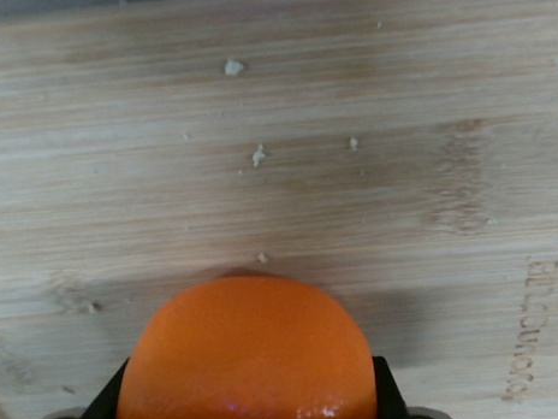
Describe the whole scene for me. The camera looks at a light wooden surface with visible grain and a few small pale crumbs scattered over it. A smooth, rounded orange object sits at the bottom edge, with dark parts on either side of it. Some lettering is marked into the wood on the right.
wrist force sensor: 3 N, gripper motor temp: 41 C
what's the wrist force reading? The wrist force sensor reads 3 N.
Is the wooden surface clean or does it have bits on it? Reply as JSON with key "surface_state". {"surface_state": "has bits on it"}
The surface at (339, 208) or the surface at (268, 356): which one is farther away from the camera? My answer is the surface at (339, 208).
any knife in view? No, no knife visible.
Could you estimate how far the surface at (173, 39) is from the camera? Roughly is fine. I'd estimate 11 centimetres.
the surface at (546, 348) vs the surface at (541, 119), which is further away The surface at (546, 348) lies farther out.
